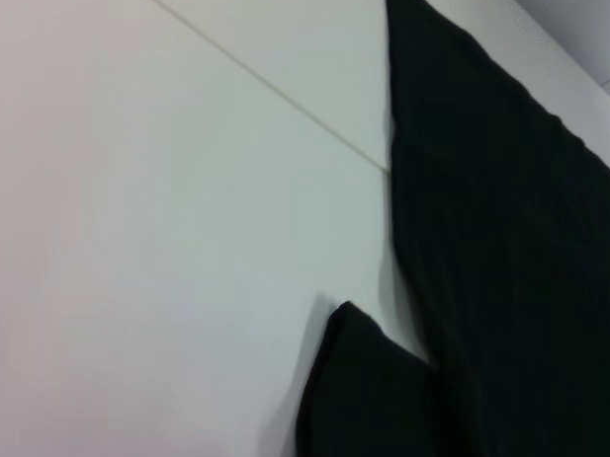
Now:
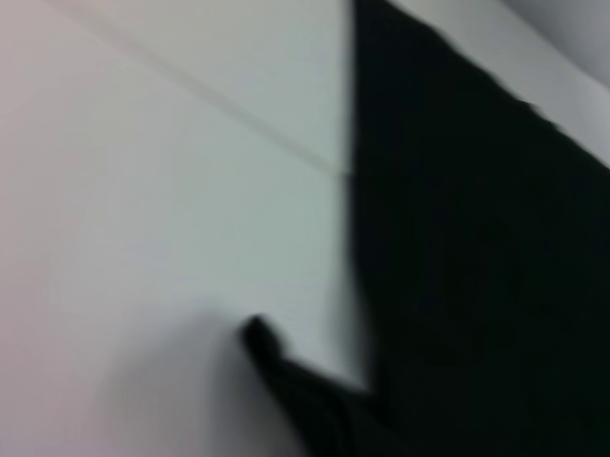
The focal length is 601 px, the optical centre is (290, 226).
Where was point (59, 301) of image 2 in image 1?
[145, 251]
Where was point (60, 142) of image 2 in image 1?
[148, 103]
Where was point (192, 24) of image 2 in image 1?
[265, 5]
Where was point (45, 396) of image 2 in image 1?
[132, 337]
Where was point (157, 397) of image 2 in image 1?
[228, 352]
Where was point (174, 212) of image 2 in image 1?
[246, 182]
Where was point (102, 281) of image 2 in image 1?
[182, 238]
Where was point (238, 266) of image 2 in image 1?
[301, 241]
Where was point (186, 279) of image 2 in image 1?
[255, 246]
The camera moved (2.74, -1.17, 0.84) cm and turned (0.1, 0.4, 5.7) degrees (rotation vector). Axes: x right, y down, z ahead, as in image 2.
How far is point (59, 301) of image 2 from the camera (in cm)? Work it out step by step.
Same point in image 1: (145, 251)
Lens distortion: small
Without the rotation = (145, 251) rotated by (-0.1, -0.4, -5.7) degrees = (144, 267)
Shift in x = 144 - 59 = 85 px
Pixels from centre = 144 - 290 = -146 px
Depth = (focal length * move right - pixels from centre * move ahead) / shift = (601 * 2.74 - (-146) * 0.84) / 85 = (1646.74 - (-122.64)) / 85 = 1769.38 / 85 = 20.8 cm
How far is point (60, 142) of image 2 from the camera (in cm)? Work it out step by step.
Same point in image 1: (148, 103)
Lens distortion: small
Without the rotation = (148, 103) rotated by (-0.1, -0.4, -5.7) degrees = (132, 119)
Shift in x = 132 - 60 = 72 px
Pixels from centre = 132 - 290 = -158 px
Depth = (focal length * move right - pixels from centre * move ahead) / shift = (601 * 2.74 - (-158) * 0.84) / 72 = (1646.74 - (-132.72)) / 72 = 1779.46 / 72 = 24.7 cm
